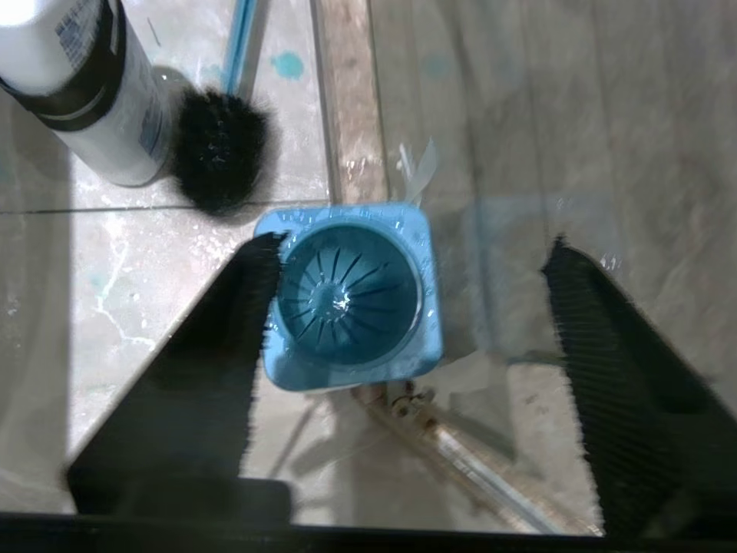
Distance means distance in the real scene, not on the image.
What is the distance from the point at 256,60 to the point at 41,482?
38.9 centimetres

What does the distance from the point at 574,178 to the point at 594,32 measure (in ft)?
0.528

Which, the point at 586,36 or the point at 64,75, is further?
the point at 586,36

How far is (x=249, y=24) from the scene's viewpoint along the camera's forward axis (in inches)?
17.14

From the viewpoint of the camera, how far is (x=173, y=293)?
0.415m

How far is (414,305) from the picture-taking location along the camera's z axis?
0.906 feet

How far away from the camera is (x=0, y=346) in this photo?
379mm

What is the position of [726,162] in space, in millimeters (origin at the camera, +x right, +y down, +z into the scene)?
(368, -117, 501)

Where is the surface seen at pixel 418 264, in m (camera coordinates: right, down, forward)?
(0.028, -0.007, 0.278)

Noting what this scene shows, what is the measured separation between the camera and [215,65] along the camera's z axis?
0.428 meters

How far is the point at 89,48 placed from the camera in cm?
25.3

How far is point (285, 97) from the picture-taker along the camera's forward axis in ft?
1.437

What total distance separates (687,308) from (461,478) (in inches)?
10.72

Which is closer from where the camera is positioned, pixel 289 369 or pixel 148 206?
pixel 289 369

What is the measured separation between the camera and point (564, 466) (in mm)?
434

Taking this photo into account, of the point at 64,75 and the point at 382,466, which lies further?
the point at 382,466

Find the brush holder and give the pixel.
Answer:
(351, 296)

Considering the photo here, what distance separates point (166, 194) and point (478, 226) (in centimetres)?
27.5
